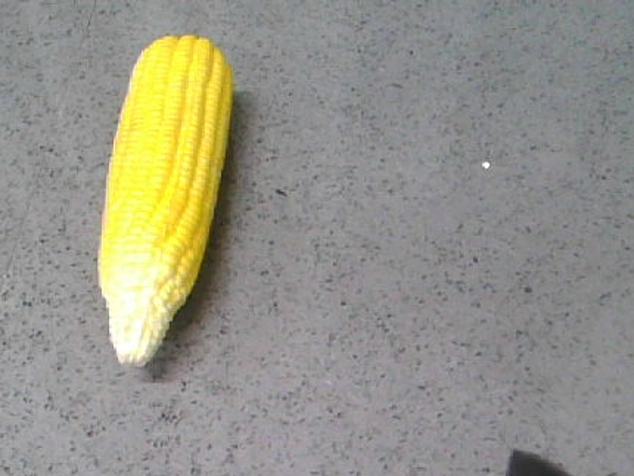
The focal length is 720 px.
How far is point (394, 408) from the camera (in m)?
0.292
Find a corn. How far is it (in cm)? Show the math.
Pixel: (170, 146)
Endpoints: (107, 191), (213, 209)
Apparent size = √((213 - 107)² + (209 - 191)²) = 108 px
Actual size ≈ 4.6 cm
Distance = focal length · actual size / apparent size = 720 · 4.6 / 108 = 30.7 cm
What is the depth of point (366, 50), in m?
0.426
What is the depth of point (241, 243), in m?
0.343
